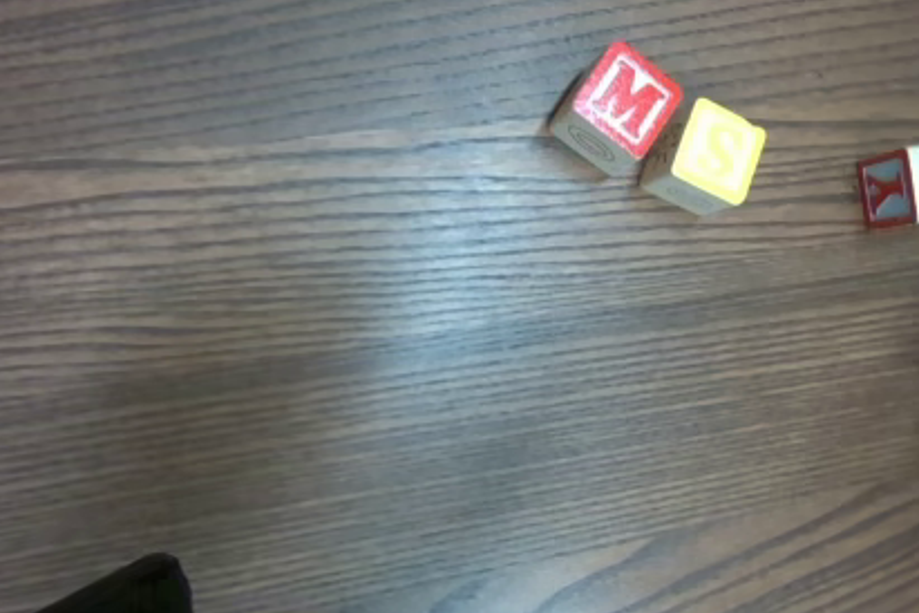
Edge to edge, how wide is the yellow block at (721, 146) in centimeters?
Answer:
2.8 centimetres
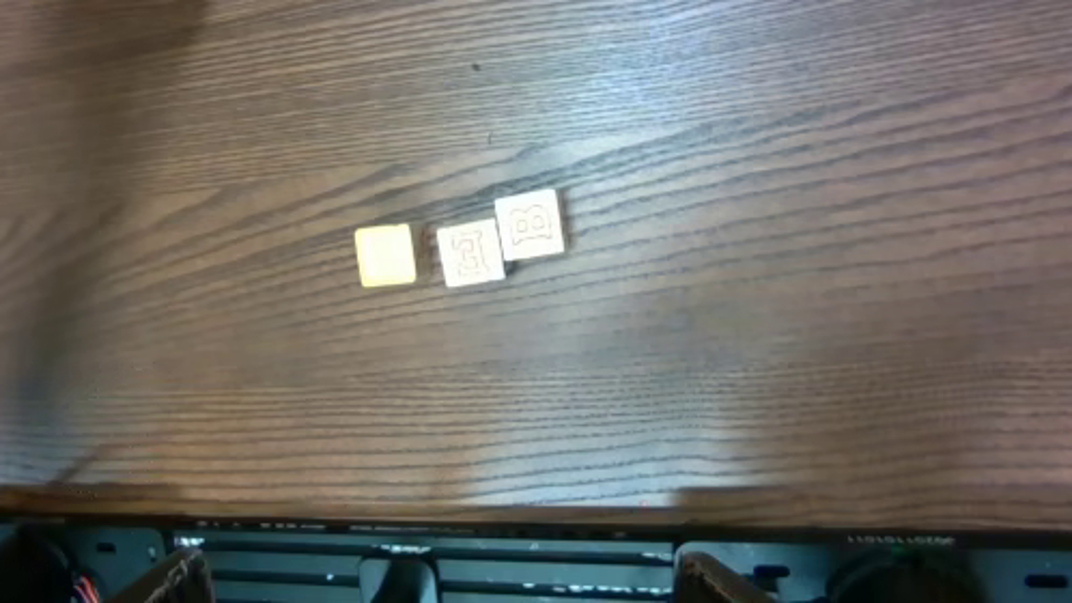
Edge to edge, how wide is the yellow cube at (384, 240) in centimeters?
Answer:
3.1 centimetres
